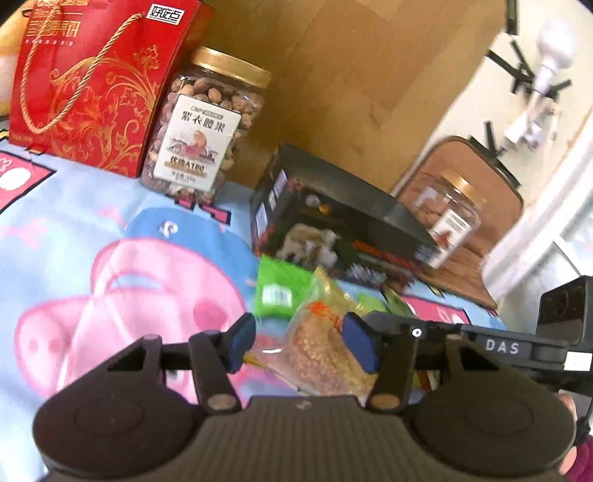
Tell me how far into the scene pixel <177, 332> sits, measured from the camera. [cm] about 15.8 cm
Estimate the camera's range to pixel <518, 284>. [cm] about 54.8 cm
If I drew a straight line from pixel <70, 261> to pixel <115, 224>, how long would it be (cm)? about 5.6 cm
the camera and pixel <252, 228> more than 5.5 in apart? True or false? true
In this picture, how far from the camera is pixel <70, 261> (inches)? about 5.6 in
